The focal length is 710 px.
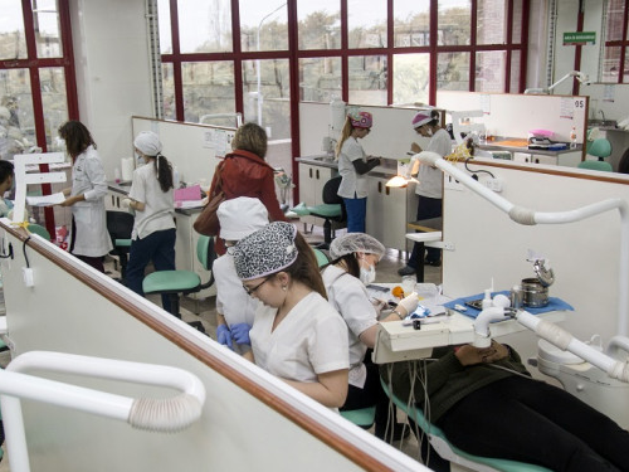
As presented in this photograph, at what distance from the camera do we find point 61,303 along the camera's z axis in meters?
2.40

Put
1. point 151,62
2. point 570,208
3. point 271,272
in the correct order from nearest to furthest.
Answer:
point 271,272 → point 570,208 → point 151,62

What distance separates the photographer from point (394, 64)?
8.48 meters

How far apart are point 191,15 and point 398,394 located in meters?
5.37

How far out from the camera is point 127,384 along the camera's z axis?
5.98 ft

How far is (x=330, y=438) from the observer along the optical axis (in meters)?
1.15

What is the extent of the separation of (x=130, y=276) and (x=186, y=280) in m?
0.53

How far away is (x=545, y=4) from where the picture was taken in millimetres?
9629

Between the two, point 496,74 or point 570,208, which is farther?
point 496,74

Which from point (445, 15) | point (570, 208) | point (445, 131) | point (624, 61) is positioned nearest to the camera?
point (570, 208)

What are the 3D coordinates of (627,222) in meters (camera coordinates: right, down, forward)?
(1.12, -0.05, 2.63)

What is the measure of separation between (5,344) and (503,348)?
7.74 feet

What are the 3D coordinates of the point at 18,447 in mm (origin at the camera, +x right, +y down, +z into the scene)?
(-564, 403, 1330)

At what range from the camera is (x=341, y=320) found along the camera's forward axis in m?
2.03

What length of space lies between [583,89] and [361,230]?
4755mm

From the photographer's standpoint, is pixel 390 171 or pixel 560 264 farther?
pixel 390 171

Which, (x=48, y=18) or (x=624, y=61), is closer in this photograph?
(x=48, y=18)

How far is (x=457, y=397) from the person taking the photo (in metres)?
2.44

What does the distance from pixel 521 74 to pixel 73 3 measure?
20.4 ft

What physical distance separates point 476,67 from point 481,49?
0.23 meters

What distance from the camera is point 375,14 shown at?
26.9ft

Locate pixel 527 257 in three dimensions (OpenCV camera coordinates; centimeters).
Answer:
(91, 9, 309)

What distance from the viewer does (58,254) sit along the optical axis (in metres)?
2.40
